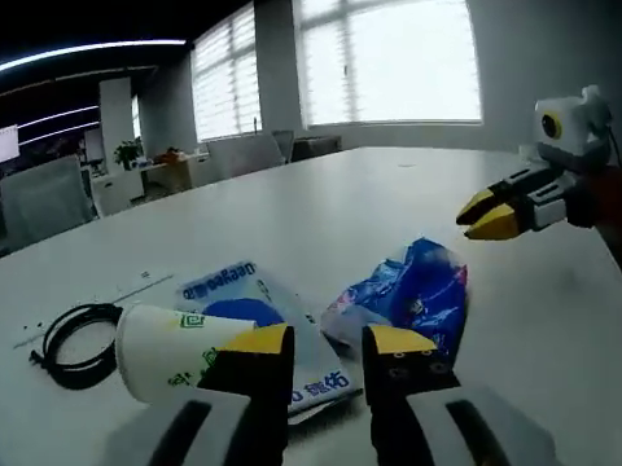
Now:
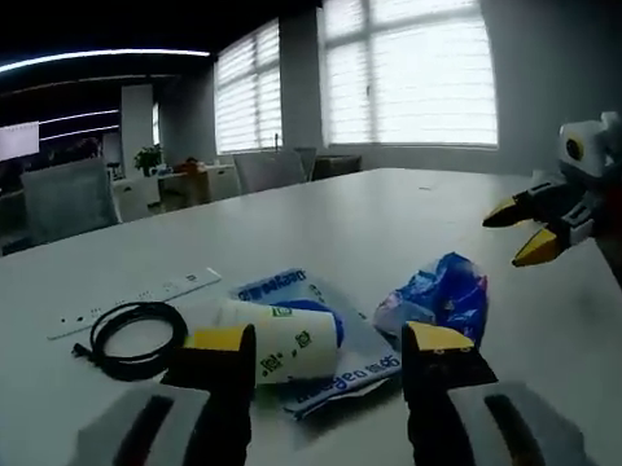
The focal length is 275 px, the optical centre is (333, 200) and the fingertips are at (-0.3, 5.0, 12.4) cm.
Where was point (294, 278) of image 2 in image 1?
[243, 273]
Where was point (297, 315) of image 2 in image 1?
[209, 324]
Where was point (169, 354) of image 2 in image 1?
[110, 358]
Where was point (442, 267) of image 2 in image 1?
[411, 256]
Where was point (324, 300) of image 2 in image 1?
[271, 299]
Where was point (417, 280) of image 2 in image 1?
[382, 271]
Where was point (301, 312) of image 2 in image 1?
[215, 321]
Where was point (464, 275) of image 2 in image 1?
[437, 265]
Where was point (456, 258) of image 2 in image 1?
[427, 244]
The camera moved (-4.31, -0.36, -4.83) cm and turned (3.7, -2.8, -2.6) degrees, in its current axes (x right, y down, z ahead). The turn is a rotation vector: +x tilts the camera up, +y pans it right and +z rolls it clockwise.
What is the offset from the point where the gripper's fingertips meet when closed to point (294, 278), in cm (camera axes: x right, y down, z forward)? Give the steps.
In image 1: (243, 273)
Lens distortion: too large to triangulate
Depth ≈ 34.5 cm
Right of the camera ≈ -5.0 cm
Down from the camera ≈ 10.2 cm
Offset = (right, down, depth) - fingertips = (-5.0, 10.2, 34.5) - (-0.3, 5.0, 12.4) = (-4.7, 5.2, 22.1) cm
Is that point where the fingertips would close? no
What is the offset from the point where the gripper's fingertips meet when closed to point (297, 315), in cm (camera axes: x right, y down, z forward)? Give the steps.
In image 1: (209, 324)
Lens distortion: too large to triangulate
Depth ≈ 18.4 cm
Right of the camera ≈ -2.6 cm
Down from the camera ≈ 8.3 cm
Offset = (right, down, depth) - fingertips = (-2.6, 8.3, 18.4) - (-0.3, 5.0, 12.4) = (-2.3, 3.3, 6.0) cm
Is that point where the fingertips would close? no
